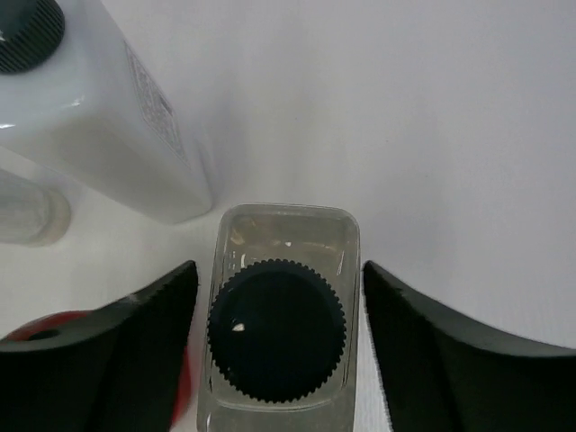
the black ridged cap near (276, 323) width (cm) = 3
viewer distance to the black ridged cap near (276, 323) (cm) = 9
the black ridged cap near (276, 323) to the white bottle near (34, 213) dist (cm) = 24
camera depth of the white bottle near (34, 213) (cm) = 25
